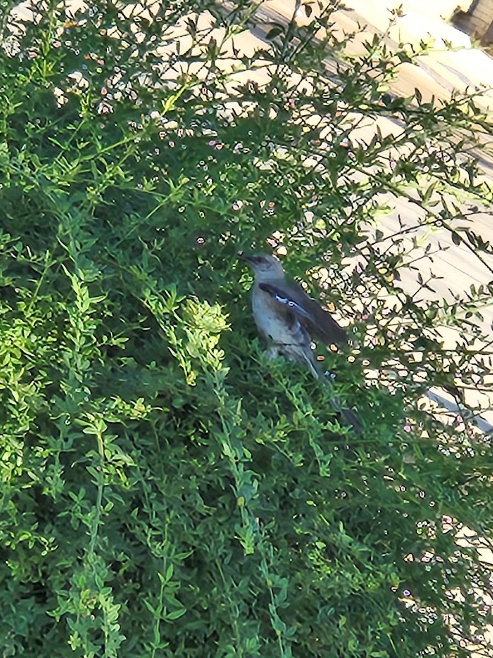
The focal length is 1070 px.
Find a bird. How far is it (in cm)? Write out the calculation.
Position in the image: (292, 319)
Opposite edges: (242, 253), (360, 427)
Size in pixels = √((360 - 242)² + (427 - 253)²) = 210 px
Actual size ≈ 22.5 cm
Distance from the camera = focal length · actual size / size in pixels = 1070 · 22.5 / 210 = 114.6 cm
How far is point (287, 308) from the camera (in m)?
1.13
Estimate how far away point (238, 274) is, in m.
1.18
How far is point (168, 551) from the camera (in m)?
1.01
